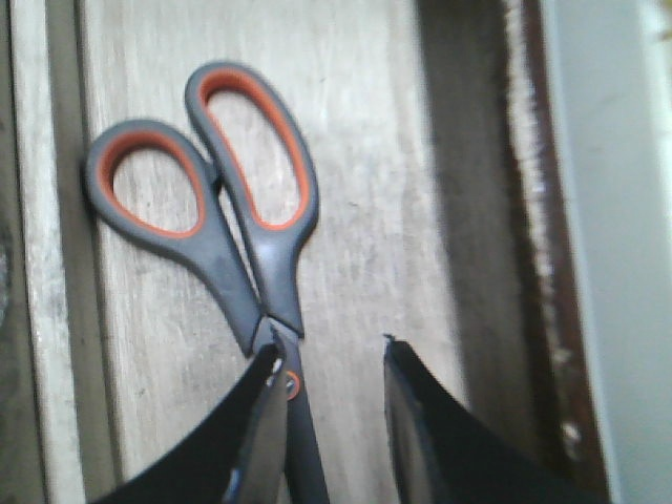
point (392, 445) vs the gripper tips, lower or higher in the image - Lower.
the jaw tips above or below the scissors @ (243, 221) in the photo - Below.
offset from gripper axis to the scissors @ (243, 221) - Left: 0.036m and up: 0.010m.
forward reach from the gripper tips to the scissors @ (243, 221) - 0.086m.
